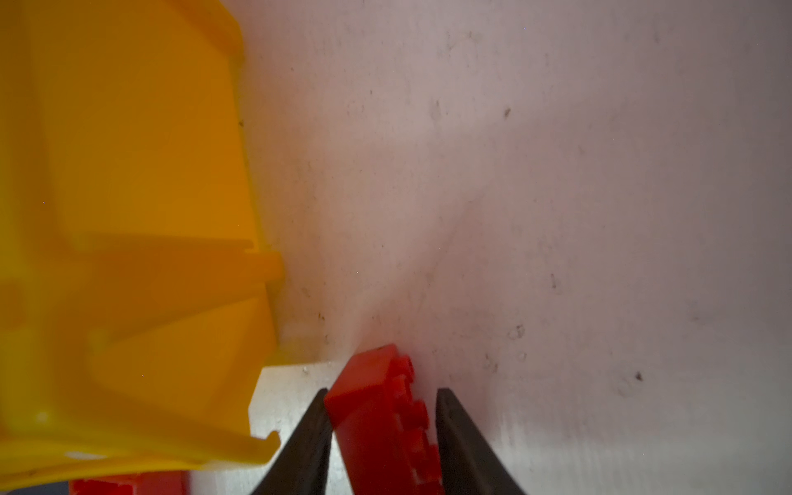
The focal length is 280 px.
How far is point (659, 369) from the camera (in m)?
0.094
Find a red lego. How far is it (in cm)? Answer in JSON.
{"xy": [380, 423], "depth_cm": 7.9}
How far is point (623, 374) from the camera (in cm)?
9.6
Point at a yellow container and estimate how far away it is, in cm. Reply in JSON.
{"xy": [138, 406], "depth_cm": 5.1}
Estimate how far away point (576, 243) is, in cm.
9.7
